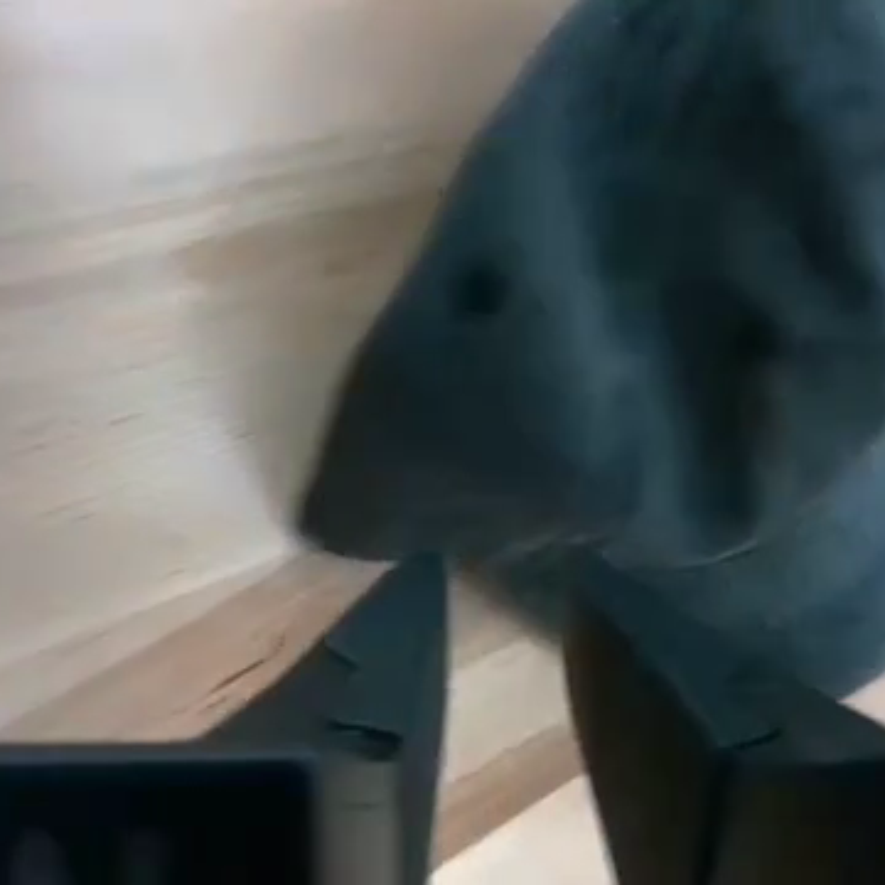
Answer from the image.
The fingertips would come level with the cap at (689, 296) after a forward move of 5.5 centimeters.
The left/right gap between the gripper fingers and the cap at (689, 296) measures 3.5 centimeters right.
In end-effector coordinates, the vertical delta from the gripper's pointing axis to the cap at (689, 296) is 3.1 centimeters up.
